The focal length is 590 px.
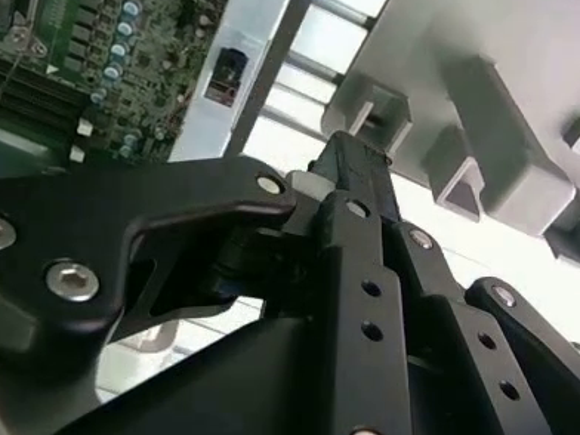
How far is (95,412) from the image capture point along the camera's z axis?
0.06 m

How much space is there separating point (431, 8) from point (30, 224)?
0.30 meters

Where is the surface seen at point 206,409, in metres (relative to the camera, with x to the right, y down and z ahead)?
(-0.010, 0.022, 0.069)

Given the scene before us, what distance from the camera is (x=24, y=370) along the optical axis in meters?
0.07

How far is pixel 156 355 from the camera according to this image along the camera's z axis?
275mm

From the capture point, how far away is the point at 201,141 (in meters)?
0.21

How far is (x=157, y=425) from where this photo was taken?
0.212 feet

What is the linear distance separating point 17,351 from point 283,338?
3.5cm

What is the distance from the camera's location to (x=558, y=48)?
0.34m

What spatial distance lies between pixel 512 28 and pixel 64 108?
0.28 meters

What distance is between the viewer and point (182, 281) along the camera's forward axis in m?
0.10

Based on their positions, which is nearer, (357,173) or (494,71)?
(357,173)

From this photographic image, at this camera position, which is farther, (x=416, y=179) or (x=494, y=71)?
(x=416, y=179)

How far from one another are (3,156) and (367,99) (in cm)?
22.7

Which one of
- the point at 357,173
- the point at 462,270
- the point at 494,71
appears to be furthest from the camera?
the point at 462,270

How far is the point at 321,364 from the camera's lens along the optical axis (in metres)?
0.07

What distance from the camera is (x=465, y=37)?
1.111ft

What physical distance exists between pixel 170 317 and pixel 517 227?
0.595 feet

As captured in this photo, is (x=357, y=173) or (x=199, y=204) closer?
(x=199, y=204)

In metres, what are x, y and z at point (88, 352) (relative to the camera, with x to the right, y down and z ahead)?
(-0.024, 0.016, 0.071)

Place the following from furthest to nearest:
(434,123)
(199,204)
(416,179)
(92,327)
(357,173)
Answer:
(416,179) → (434,123) → (357,173) → (199,204) → (92,327)

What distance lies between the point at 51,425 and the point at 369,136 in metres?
0.30

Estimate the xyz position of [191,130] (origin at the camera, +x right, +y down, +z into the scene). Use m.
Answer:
(-0.034, -0.030, 0.204)
